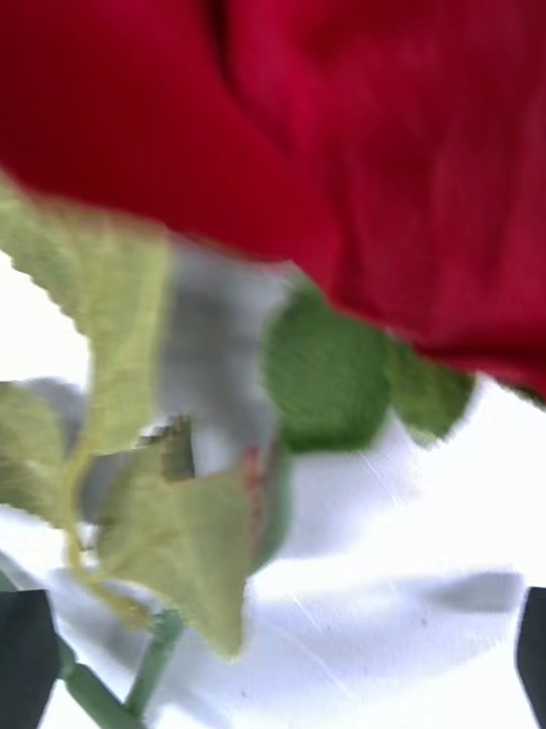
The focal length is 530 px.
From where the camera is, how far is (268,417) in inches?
3.62

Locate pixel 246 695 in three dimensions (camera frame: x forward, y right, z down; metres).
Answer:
(0.123, -0.006, 0.075)

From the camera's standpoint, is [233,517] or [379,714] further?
[379,714]

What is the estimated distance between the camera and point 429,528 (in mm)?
101

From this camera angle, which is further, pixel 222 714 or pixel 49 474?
pixel 222 714

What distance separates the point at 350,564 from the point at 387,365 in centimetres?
4.6

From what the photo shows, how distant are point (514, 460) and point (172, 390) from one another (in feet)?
0.200

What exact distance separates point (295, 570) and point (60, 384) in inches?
2.25

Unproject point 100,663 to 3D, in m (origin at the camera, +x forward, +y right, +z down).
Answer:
(0.120, -0.038, 0.066)

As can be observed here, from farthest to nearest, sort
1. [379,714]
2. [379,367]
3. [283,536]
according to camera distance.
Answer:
[379,714] → [283,536] → [379,367]

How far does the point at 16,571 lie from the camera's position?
0.356ft

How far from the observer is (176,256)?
81 millimetres

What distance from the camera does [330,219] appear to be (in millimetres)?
74

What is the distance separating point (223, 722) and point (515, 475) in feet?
0.297

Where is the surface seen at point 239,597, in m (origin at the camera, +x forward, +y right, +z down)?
(0.089, -0.005, 0.039)

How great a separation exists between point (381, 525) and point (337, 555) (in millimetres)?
11

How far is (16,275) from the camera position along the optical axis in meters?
0.083

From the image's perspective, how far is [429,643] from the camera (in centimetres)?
11.4

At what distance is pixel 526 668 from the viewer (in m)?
0.093

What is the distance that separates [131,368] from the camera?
8.7 cm

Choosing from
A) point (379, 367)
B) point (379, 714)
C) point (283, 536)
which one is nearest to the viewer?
point (379, 367)

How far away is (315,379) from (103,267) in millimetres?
37
